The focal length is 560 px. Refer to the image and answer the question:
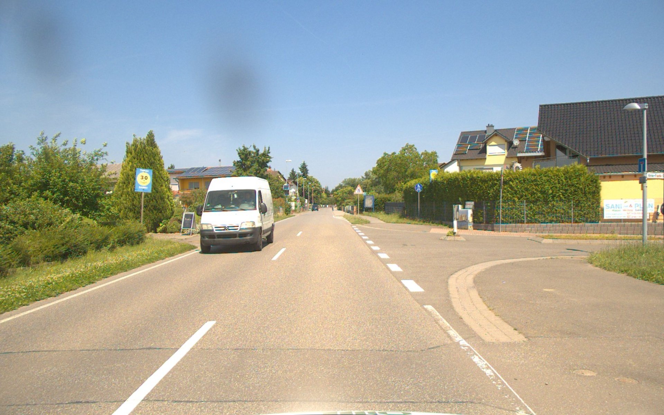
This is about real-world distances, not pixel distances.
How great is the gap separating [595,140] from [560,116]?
413 centimetres

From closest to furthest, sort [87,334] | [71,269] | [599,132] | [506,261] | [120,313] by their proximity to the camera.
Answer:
[87,334] → [120,313] → [71,269] → [506,261] → [599,132]

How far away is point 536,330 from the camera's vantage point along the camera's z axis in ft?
21.9

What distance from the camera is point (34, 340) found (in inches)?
252

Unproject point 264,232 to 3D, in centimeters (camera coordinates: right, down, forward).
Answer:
(-254, 94, 1931)

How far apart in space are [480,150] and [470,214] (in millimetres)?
42163

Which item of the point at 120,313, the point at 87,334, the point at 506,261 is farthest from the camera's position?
the point at 506,261

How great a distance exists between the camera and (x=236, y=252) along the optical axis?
18.0m

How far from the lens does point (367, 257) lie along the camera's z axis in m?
16.2

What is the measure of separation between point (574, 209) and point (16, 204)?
87.5 ft

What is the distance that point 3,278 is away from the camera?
35.7 feet

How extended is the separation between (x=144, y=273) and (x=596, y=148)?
1232 inches

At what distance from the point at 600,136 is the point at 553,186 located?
8.37 m

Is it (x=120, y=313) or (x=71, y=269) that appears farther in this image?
(x=71, y=269)

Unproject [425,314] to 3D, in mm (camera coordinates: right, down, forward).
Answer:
(1227, 1470, 7805)

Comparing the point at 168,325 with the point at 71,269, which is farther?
the point at 71,269

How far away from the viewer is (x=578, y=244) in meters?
22.3

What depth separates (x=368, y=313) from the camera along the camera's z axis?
781 centimetres

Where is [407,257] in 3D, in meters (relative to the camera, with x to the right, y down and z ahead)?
(2.01, 1.45, 15.95)

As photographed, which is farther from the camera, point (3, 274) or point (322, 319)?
point (3, 274)

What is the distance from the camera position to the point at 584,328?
22.1 ft

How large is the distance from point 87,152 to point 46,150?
3.99ft

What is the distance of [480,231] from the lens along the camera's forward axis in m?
30.7
